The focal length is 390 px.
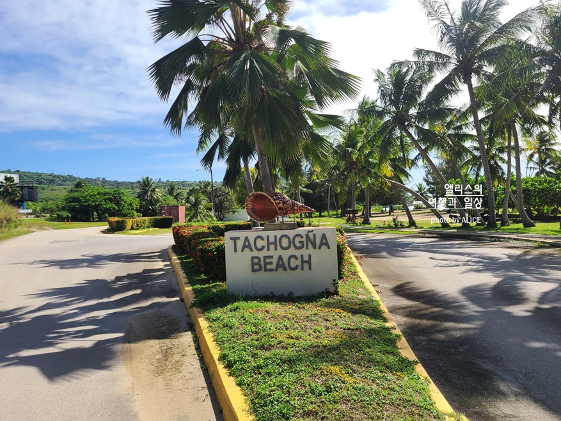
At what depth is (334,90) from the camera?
9.04m

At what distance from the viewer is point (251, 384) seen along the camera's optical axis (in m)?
3.33

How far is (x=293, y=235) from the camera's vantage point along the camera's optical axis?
662 cm

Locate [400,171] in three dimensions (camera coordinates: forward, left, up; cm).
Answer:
(3171, -984, 317)

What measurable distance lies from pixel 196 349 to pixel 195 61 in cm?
741

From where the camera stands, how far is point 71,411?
3.42 m

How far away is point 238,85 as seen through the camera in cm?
787

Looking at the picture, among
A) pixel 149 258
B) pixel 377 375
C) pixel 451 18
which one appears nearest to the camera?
pixel 377 375

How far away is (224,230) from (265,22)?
6.58 metres

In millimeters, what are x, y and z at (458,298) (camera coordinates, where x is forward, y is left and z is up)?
(6905, -3180, -1566)

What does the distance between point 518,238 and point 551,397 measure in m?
14.5

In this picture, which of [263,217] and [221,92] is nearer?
[263,217]

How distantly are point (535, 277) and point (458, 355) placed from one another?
17.6 ft

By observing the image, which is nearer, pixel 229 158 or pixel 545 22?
pixel 229 158

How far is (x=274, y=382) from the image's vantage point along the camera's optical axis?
3.28m

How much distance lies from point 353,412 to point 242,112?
25.6 feet

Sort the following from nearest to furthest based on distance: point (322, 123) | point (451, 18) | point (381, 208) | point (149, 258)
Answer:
point (322, 123), point (149, 258), point (451, 18), point (381, 208)

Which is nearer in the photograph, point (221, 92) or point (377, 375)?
point (377, 375)

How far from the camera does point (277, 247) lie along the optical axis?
661 centimetres

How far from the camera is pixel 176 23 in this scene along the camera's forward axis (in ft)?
28.1

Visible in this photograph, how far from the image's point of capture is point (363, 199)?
62.1 m

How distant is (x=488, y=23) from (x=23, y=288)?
23135mm

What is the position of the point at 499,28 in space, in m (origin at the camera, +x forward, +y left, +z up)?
(19.69, -11.16, 9.26)
